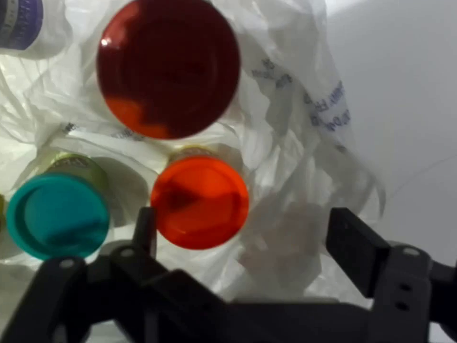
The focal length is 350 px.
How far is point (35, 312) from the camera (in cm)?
8.9
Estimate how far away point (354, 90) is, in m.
0.22
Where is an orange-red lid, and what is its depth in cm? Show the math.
Pixel: (167, 57)
Endpoints: (97, 69), (239, 69)
Size in the image = 239 - 97 = 142 px
True size ≈ 4.3 cm
Depth = focal length · true size / size in the image = 350 · 4.3 / 142 = 10.6 cm
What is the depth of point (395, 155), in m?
0.23
